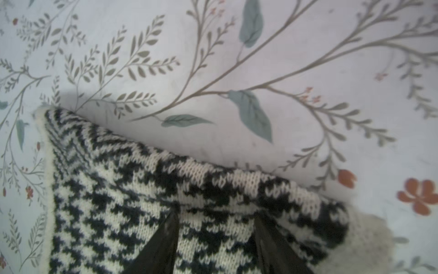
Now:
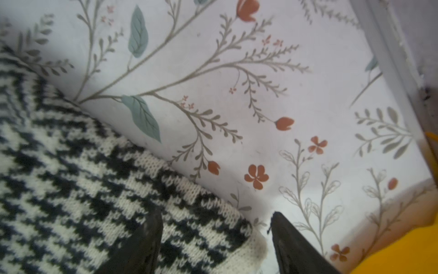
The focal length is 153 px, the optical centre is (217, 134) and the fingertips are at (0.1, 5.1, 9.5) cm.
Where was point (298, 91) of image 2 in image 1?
out of view
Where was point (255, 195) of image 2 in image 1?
[415, 222]
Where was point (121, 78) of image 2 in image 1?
[229, 71]
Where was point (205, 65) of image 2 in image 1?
[339, 47]
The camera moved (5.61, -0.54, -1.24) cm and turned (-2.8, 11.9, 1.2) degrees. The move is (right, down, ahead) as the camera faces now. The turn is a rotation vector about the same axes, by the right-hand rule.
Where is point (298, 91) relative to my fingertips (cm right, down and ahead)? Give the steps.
Match in image 1: out of view, so can't triangulate
Estimated depth ~ 10.3 cm
Right of the camera ~ 5.5 cm
Down from the camera ~ -2.7 cm
From the fingertips = (right, down, depth) - fingertips = (5.5, -2.7, 10.3) - (0.1, 5.1, 9.5) = (5.4, -7.8, 0.8) cm
Is that point where the fingertips would close? no
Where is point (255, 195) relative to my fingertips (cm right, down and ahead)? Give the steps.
Match in image 1: (415, 222)
Lens distortion: small
With the camera's turn undone = (415, 222) rotated by (2.8, -11.9, -1.2) degrees = (345, 193)
Shift in x = 345 - 255 = 90 px
Pixels from centre = 345 - 217 = 128 px
Depth = (focal length * move right - pixels from centre * move ahead) / shift = (153 * 5.61 - 128 * (-1.24)) / 90 = (858.33 - (-158.72)) / 90 = 1017.05 / 90 = 11.3 cm
Right of the camera ~ 2.8 cm
Down from the camera ~ 4.2 cm
From the fingertips = (right, down, depth) - fingertips = (2.8, 4.2, 11.3) - (0.1, 5.1, 9.5) = (2.7, -0.9, 1.8) cm
Is that point where the fingertips would close? no
